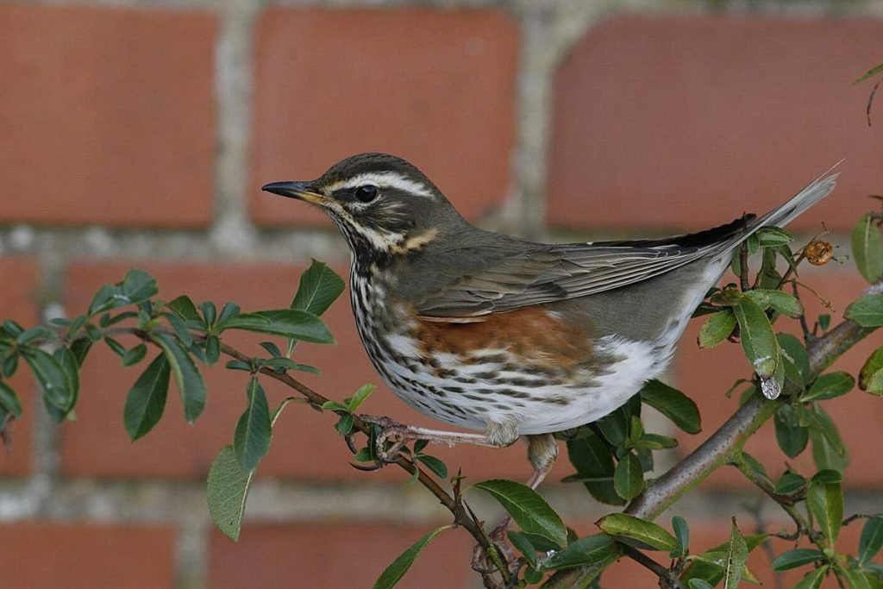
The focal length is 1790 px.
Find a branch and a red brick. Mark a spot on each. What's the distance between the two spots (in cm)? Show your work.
Branch: pixel (736, 429), depth ≈ 54.5 cm
Red brick: pixel (228, 393), depth ≈ 75.7 cm
Difference in the image plane ≈ 18.0 cm
Depth difference = 75.7 - 54.5 = 21.2 cm
Distance = sqrt(difference in the image plane^2 + depth difference^2) = sqrt(18.0^2 + 21.2^2) = 27.8 cm
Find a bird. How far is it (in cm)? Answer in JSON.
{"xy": [510, 307], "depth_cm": 65.8}
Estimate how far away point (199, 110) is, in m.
0.74
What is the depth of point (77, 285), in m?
0.73
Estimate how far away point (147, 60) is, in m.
0.74
